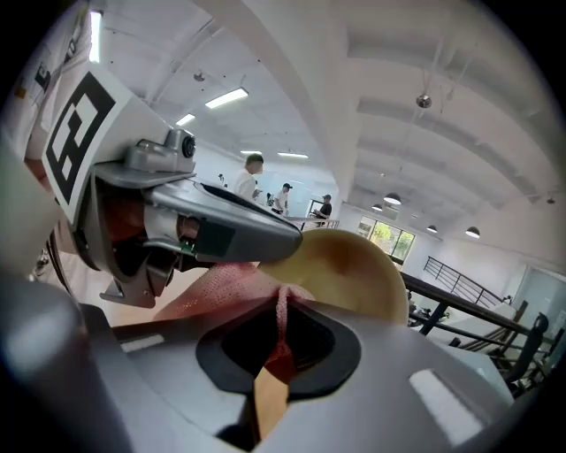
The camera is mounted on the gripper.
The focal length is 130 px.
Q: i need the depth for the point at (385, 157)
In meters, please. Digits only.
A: 3.51
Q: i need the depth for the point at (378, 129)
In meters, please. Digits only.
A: 2.59
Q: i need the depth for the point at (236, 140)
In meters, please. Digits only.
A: 5.97
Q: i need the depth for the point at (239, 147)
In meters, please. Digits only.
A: 6.30
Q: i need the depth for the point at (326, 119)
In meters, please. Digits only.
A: 1.35
